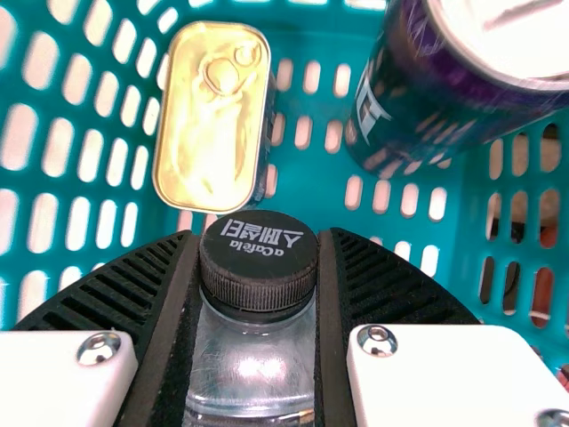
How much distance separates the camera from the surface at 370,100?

Approximately 134 millimetres

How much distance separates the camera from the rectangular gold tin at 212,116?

Approximately 184 millimetres

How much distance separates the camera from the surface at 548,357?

Approximately 138 millimetres

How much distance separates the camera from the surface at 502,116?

Approximately 86 millimetres

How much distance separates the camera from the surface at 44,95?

Approximately 143 millimetres

